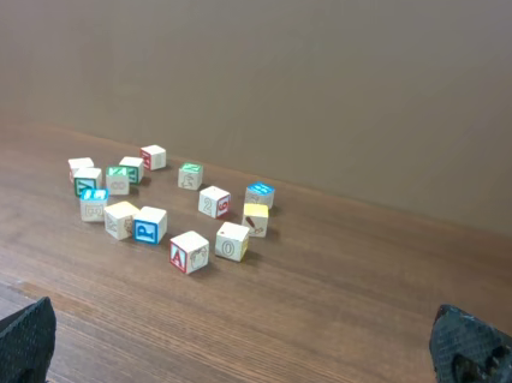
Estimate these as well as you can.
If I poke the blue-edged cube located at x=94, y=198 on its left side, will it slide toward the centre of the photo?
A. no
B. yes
B. yes
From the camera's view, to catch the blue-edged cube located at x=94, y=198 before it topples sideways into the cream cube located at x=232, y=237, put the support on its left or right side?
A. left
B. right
B. right
